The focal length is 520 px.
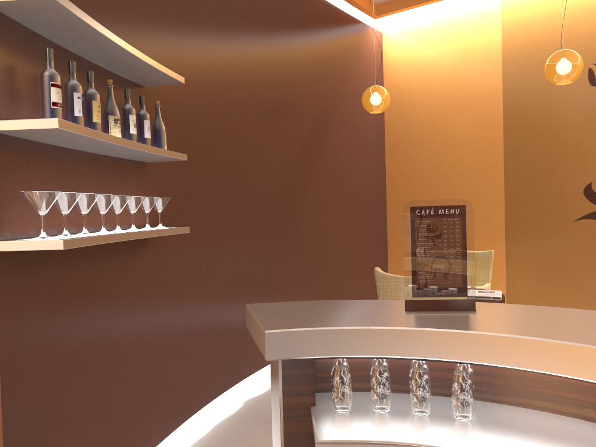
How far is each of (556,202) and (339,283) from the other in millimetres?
2538

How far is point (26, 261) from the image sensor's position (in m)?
2.00

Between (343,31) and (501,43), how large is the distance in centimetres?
181

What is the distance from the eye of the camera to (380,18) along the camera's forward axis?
21.4ft

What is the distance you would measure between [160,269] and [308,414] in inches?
67.4

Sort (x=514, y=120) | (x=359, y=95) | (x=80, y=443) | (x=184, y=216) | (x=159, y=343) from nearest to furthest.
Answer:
1. (x=80, y=443)
2. (x=159, y=343)
3. (x=184, y=216)
4. (x=514, y=120)
5. (x=359, y=95)

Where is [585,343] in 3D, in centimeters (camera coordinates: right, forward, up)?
(79, 142, -33)

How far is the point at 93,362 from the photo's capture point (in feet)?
8.14

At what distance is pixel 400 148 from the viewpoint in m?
6.74

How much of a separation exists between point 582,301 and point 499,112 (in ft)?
7.48

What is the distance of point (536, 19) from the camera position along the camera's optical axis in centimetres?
569

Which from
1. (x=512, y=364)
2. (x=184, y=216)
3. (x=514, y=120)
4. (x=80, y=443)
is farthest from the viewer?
(x=514, y=120)

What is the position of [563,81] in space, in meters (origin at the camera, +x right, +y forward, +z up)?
(2.22, 4.33, 1.19)

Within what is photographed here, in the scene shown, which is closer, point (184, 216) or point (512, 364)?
point (512, 364)

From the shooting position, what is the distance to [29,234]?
2.02 meters

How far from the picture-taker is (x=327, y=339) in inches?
66.9

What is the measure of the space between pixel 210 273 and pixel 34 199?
6.68 ft

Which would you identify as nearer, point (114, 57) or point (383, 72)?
point (114, 57)

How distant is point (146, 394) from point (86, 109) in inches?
65.7

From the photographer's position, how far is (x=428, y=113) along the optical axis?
21.3 ft

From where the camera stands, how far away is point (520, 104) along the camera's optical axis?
5.83 m

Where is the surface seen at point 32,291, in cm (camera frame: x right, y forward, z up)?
(-104, 203, -27)

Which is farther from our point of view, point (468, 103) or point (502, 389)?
point (468, 103)
